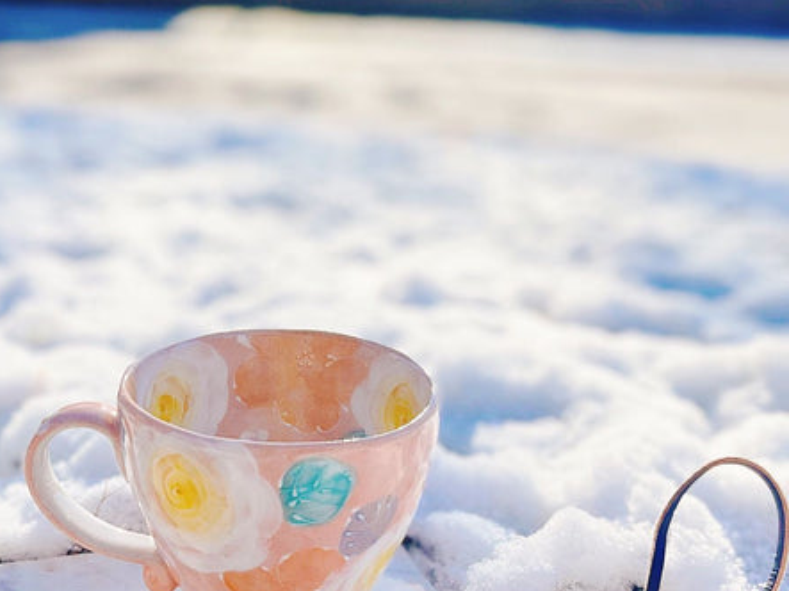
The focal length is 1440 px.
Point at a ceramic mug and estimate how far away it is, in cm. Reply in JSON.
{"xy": [260, 483], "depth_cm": 44.0}
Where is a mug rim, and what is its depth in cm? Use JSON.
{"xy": [278, 444], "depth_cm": 43.4}
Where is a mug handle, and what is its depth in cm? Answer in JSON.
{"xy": [77, 511], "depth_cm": 49.3}
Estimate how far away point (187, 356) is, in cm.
51.5
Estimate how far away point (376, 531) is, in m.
0.461
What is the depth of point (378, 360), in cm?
51.6
